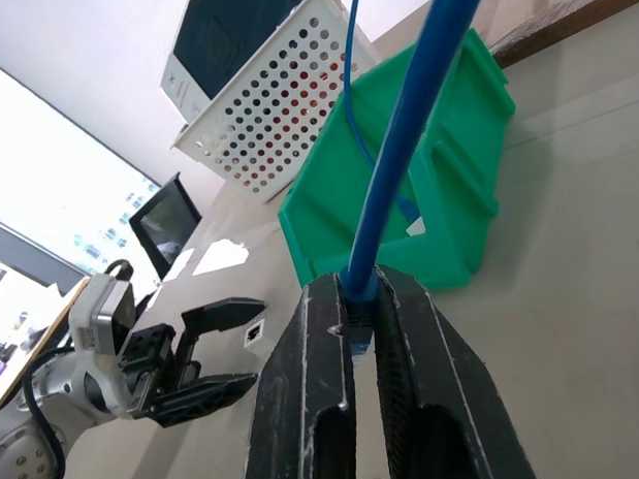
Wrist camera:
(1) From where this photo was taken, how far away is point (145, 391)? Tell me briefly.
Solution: Depth: 11.0 inches.
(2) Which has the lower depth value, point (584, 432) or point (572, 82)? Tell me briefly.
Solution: It looks like point (584, 432) is nearer.
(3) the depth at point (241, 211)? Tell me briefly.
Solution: Roughly 23.7 inches.
